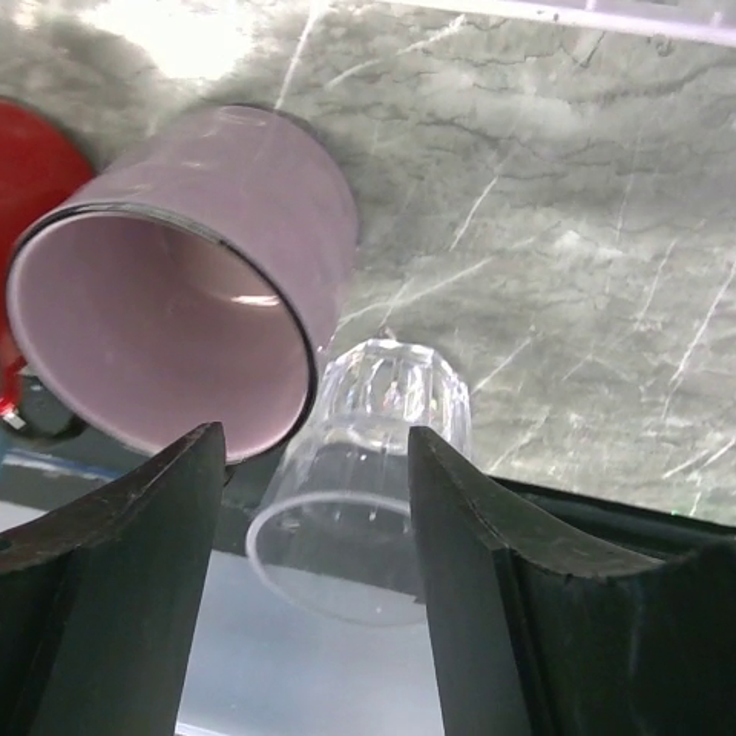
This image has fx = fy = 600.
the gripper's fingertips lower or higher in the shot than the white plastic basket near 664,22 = lower
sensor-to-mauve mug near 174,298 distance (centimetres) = 23
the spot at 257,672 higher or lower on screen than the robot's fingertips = lower
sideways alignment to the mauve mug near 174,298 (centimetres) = left by 5
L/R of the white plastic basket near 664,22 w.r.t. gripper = right
